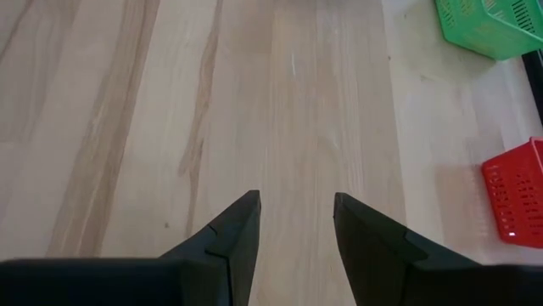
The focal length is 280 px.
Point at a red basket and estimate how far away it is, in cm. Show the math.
Pixel: (513, 170)
Endpoints: (512, 150), (512, 243)
Apparent size = 243 − 150 = 93 px
Physical size ≈ 9.6 cm
Distance from the camera = focal length × physical size / apparent size = 280 × 9.6 / 93 = 28.9 cm
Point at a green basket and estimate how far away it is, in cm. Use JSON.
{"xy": [495, 26], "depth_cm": 32.8}
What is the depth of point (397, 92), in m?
0.294
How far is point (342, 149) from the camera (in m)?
0.241
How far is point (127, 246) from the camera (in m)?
0.156
